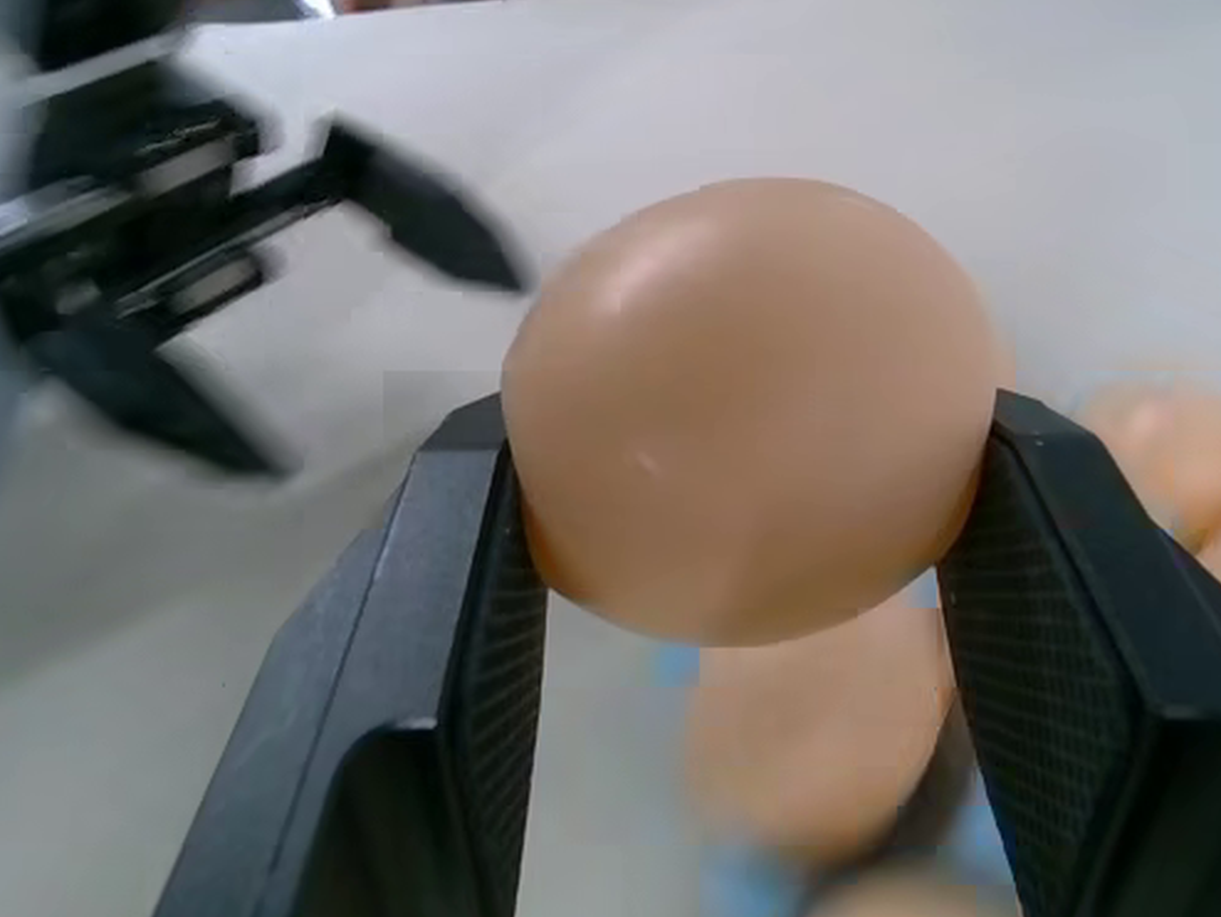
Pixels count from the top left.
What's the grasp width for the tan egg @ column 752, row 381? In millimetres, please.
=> 40
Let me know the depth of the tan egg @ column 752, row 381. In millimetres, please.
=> 73
